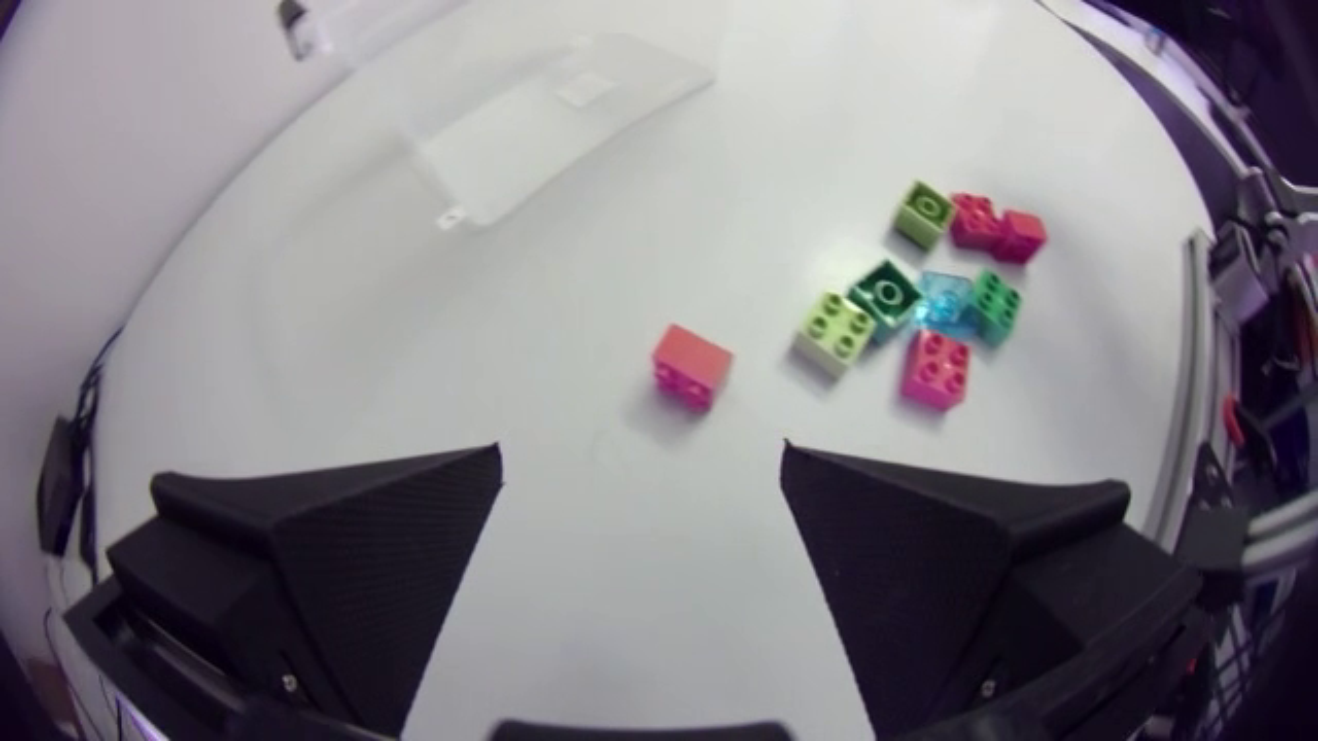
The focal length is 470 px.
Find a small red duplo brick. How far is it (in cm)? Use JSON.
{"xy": [692, 363], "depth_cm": 20.3}
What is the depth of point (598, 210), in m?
0.28
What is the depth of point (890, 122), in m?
0.30
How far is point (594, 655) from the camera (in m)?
0.18
